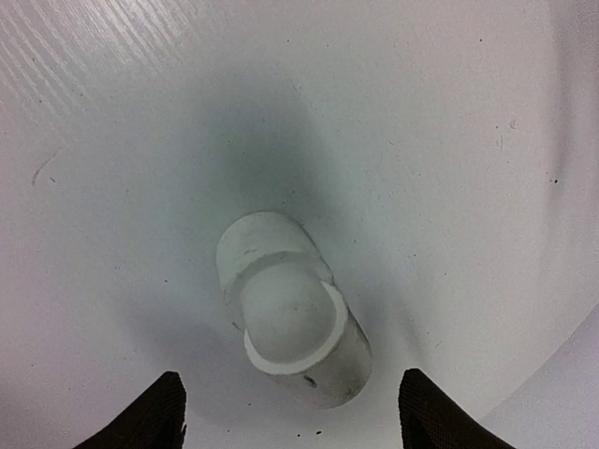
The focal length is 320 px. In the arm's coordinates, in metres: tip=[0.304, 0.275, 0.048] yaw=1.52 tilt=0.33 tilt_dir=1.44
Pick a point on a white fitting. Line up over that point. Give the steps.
White fitting: at (304, 339)
Where the gripper would land: (299, 386)
Error right in the picture ≈ 0.001 m
Error up in the picture ≈ 0.026 m
Picture right, in the arm's axes = (cos(yaw), sin(yaw)) = (cos(1.52), sin(1.52)) = (0.051, 0.999)
Picture up, in the arm's axes = (-sin(yaw), cos(yaw)) = (-0.999, 0.051)
Move = error right * picture right + error up * picture up = 0.001 * (0.051, 0.999) + 0.026 * (-0.999, 0.051) = (-0.026, 0.002) m
Target = tip + move = (0.304, 0.275) + (-0.026, 0.002) = (0.278, 0.277) m
Distance to move = sqrt((-0.026)^2 + 0.002^2) = 0.026 m
Lined up before moving (within 0.02 m)? 0.026 >= 0.02, so no
